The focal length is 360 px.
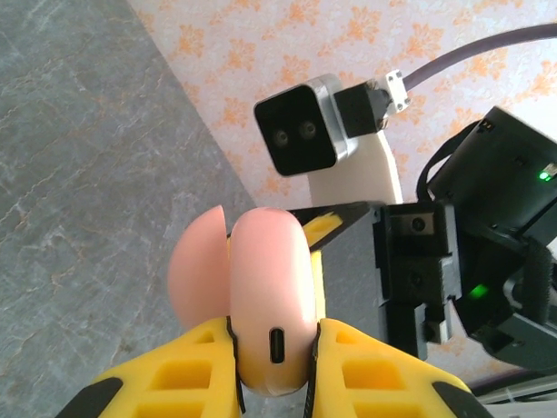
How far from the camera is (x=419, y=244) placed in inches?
6.12

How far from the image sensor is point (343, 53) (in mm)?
557

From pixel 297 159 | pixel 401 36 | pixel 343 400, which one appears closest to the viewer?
pixel 343 400

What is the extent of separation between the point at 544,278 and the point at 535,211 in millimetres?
41

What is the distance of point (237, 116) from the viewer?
24.64 inches

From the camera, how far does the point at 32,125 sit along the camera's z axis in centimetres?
29.0

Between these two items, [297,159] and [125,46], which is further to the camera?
[125,46]

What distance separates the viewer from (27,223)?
24.9 cm

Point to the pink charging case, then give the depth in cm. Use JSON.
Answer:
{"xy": [268, 280], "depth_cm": 8.1}

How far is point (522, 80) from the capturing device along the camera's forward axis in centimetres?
51.7

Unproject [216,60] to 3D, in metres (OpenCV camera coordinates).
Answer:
(-0.105, -0.253, 0.603)

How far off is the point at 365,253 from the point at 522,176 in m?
0.112

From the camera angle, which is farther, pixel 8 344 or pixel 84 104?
pixel 84 104

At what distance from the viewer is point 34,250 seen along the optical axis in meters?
0.245

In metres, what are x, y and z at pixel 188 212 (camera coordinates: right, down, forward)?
(-0.107, 0.004, 0.425)

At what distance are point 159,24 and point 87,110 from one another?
1.086 ft

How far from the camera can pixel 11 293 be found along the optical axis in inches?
8.64

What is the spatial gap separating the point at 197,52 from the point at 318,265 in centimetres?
58.9
